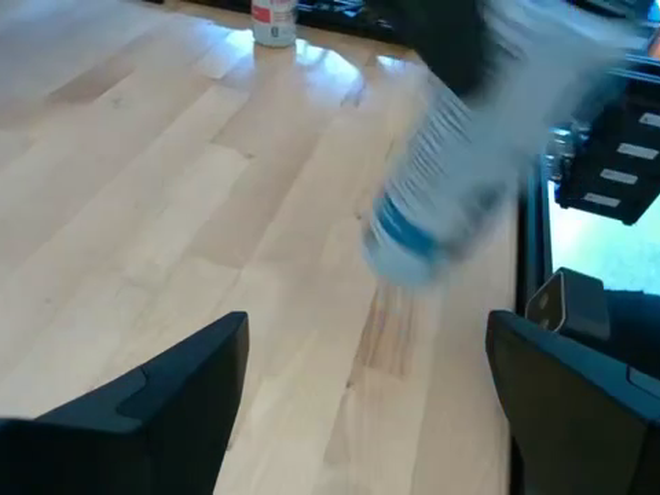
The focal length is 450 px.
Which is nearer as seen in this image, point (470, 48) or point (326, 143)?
point (470, 48)

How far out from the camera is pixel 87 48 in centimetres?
52.2

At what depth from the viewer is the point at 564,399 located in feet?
0.25

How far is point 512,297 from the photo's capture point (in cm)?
32.8

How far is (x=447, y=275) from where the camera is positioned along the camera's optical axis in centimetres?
33.5

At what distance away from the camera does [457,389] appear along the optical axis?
0.27 metres

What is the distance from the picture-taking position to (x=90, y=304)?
289 mm

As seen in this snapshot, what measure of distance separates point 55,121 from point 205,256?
234 mm

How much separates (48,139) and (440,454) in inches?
16.32

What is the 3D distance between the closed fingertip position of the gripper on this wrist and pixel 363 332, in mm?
190

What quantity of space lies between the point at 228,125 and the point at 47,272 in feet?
0.71

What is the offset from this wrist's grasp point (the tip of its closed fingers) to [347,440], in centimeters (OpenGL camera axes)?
(0.1, -8.7, -13.7)

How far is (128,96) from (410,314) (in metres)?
0.37

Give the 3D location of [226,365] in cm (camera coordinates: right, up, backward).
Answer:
(-2.1, -2.4, -8.9)

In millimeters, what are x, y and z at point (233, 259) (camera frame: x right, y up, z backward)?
(-71, -9, -326)

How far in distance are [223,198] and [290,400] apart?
183 millimetres

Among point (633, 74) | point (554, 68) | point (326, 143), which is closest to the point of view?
point (554, 68)

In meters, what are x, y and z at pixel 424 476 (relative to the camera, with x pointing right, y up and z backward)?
(0.051, -0.124, -0.239)

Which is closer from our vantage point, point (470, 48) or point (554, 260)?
point (470, 48)

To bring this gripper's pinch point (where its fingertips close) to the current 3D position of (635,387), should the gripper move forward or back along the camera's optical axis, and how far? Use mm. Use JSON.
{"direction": "back", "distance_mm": 42}

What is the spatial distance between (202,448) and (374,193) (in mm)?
331

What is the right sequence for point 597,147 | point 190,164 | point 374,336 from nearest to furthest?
1. point 374,336
2. point 190,164
3. point 597,147

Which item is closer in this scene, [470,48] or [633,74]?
[470,48]

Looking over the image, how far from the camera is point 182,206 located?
1.175ft

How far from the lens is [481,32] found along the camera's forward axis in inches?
5.88

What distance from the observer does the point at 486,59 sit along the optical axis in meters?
0.15

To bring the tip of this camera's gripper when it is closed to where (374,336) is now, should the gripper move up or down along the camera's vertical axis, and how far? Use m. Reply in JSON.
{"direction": "down", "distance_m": 0.038}
